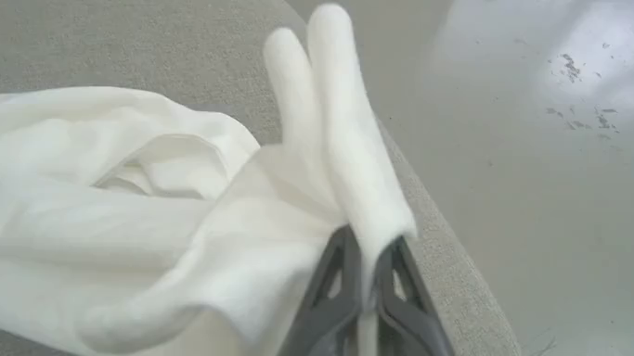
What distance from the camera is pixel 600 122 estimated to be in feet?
3.043

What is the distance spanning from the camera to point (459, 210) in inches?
29.74

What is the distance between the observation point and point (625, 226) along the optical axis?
0.773 meters

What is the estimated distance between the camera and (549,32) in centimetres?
110.5

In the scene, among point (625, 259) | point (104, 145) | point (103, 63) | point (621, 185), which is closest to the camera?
point (104, 145)

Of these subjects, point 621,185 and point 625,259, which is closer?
point 625,259

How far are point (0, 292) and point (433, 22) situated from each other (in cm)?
106.6

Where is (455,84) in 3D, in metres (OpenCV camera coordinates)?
(0.291, -0.195, 0.951)

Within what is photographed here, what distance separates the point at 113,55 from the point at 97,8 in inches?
2.31

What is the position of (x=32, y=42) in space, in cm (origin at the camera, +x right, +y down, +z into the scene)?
(-19.5, -9.3, 32.8)

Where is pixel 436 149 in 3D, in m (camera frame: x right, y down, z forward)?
(0.222, -0.052, 0.835)

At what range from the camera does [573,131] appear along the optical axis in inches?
35.44

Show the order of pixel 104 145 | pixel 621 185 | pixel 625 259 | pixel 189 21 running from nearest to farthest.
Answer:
1. pixel 104 145
2. pixel 189 21
3. pixel 625 259
4. pixel 621 185

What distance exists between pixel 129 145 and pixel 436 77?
83.4 cm

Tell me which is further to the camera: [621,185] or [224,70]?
[621,185]

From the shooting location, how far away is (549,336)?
0.640 metres

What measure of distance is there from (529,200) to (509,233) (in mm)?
88

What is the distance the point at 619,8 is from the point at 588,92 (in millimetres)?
437

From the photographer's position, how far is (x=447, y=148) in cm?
84.1

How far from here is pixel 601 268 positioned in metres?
0.716

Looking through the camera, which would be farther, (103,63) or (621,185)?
(621,185)

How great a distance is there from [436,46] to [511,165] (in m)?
0.346

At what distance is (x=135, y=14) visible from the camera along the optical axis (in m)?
0.370
